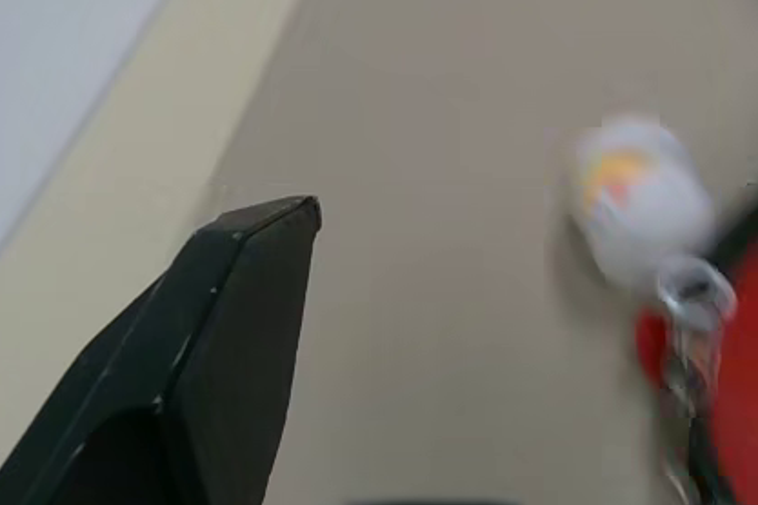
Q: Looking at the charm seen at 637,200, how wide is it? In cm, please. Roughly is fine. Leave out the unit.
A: 5
